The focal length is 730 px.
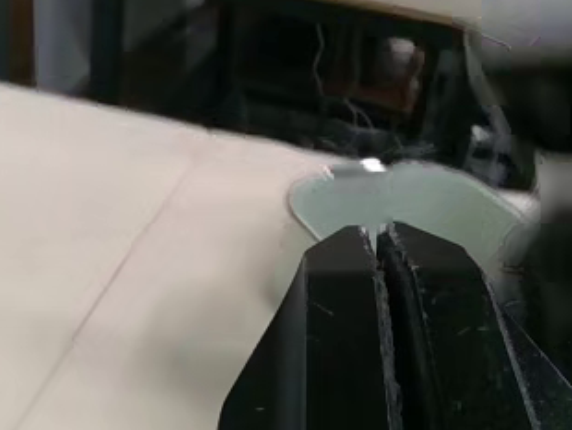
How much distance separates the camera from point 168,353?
0.410 m

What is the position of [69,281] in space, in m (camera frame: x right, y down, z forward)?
(-0.132, 0.040, 0.450)

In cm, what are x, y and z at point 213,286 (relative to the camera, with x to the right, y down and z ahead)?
(-4.6, 4.6, 46.9)

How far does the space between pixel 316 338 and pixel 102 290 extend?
1.310ft

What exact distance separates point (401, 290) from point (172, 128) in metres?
0.619

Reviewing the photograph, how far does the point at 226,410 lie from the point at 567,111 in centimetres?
10.1

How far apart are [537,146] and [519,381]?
0.315 ft

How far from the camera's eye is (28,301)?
42.8 cm

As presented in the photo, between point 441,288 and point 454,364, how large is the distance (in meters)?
0.010

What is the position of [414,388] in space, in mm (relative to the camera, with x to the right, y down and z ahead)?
(11, 15, 65)

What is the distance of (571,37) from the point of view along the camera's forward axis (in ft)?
0.384

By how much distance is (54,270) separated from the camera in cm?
45.7

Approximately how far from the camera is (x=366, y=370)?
0.064 meters

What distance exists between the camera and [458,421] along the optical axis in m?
0.060

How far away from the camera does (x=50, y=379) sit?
378mm

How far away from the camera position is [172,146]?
2.097 ft

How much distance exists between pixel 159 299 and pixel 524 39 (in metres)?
0.356

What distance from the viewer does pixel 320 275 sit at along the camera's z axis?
0.076 meters
